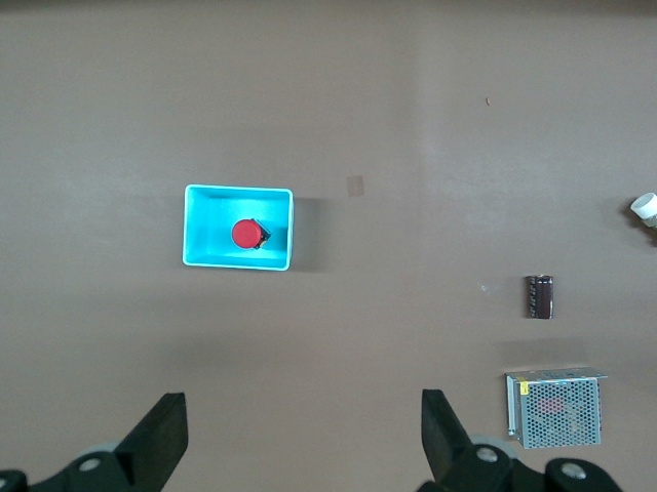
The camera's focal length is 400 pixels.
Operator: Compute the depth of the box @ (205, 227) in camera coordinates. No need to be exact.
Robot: 58 centimetres
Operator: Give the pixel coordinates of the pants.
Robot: I can't spot any pants.
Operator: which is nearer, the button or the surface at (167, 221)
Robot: the button
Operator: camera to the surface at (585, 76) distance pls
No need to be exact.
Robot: 57 centimetres
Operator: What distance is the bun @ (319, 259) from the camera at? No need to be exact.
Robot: I can't spot any bun.
